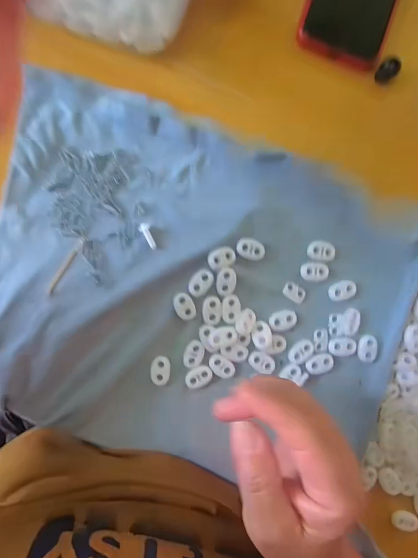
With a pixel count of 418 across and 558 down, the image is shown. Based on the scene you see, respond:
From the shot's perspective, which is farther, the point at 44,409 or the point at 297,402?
the point at 44,409

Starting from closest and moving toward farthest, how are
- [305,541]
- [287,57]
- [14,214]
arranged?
[305,541], [14,214], [287,57]

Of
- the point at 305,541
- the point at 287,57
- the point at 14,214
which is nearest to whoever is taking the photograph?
the point at 305,541

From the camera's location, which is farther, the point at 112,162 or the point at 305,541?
the point at 112,162

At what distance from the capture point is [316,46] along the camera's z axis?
0.279 meters

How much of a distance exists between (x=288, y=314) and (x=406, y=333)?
0.320 feet

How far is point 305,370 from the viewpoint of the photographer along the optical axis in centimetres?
28.1

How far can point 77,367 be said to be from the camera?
0.259 m

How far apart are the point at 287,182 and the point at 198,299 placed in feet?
0.374

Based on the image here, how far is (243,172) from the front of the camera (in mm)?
269

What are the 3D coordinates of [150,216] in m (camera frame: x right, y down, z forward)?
(-0.046, -0.049, 0.267)

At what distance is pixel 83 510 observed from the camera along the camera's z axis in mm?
224

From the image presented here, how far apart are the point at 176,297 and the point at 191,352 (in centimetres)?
4.6

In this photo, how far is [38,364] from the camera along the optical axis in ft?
0.829

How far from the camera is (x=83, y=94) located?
0.257m

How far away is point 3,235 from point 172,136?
0.488 ft

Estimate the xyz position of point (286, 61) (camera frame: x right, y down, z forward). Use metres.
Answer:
(0.060, -0.171, 0.279)

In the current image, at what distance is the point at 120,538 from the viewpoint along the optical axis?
0.193 meters

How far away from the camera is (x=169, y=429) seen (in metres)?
0.269

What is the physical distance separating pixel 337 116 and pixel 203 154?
0.369 feet

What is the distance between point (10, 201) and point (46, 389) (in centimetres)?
14.6

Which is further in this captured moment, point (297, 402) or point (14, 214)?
point (14, 214)

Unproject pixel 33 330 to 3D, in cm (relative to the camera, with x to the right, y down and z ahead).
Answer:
(-13.6, 4.0, 25.5)
